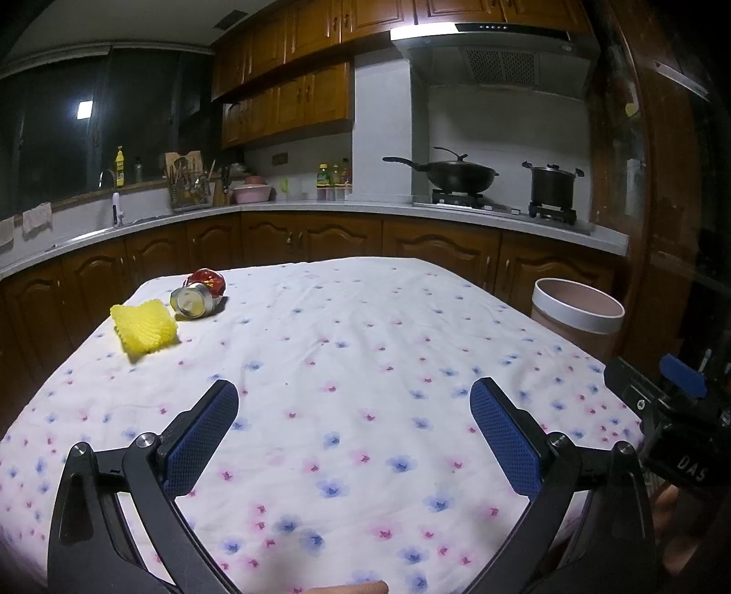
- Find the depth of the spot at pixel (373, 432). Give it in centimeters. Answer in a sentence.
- The range from the camera to the spot at pixel (373, 432) is 19.1 cm.
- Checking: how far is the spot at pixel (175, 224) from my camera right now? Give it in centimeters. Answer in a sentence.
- Looking through the camera, the spot at pixel (175, 224) is about 119.4 cm away.
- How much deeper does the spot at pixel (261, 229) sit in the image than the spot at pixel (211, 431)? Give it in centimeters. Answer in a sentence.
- The difference in camera distance, the spot at pixel (261, 229) minus the spot at pixel (211, 431), is 136.0 cm.
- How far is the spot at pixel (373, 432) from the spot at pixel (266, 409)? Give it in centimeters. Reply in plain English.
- Straight-line distance, the spot at pixel (373, 432) to the spot at pixel (266, 409): 8.7 cm.
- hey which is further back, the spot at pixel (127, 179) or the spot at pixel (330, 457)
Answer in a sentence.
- When the spot at pixel (127, 179) and the spot at pixel (330, 457) are compared by camera distance, the farther is the spot at pixel (127, 179).
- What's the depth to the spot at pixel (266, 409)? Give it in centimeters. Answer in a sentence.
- Relative to the camera, the spot at pixel (266, 409) sits at a depth of 21.0 cm.
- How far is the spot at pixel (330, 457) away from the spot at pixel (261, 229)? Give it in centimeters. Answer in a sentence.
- The spot at pixel (330, 457) and the spot at pixel (261, 229) sit about 144.5 cm from each other.
